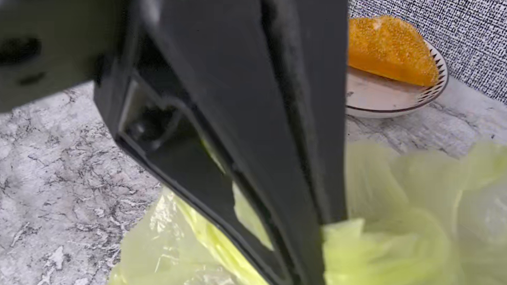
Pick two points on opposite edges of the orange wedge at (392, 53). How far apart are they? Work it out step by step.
Actual size ≈ 8.1 cm
Opposite edges: (387, 77), (400, 19)
Size in the image = √((400 - 387)² + (77 - 19)²) = 59 px
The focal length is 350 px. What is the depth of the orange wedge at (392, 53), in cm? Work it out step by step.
Distance from the camera = focal length · actual size / size in the image = 350 · 8.1 / 59 = 48.1 cm
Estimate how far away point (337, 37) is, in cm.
7.6
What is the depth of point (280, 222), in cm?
7.8
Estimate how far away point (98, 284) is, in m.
0.358
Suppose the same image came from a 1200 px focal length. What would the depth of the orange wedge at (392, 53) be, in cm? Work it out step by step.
Distance from the camera = focal length · actual size / size in the image = 1200 · 8.1 / 59 = 164.7 cm
